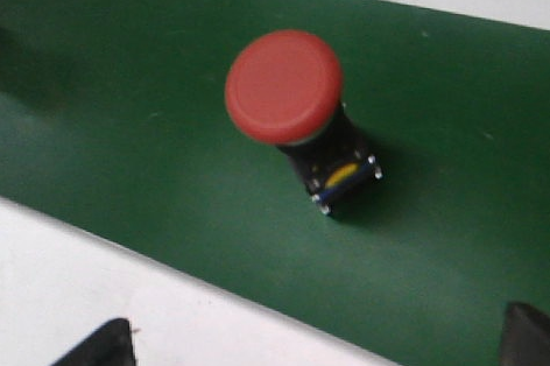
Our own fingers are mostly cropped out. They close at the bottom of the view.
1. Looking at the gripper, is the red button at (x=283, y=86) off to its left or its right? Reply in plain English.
Relative to my fingers, the red button at (x=283, y=86) is on my left.
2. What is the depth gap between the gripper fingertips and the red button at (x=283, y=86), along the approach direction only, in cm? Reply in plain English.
Only counting the approach direction, the red button at (x=283, y=86) is forward of the fingertip plane by 7.7 centimeters.
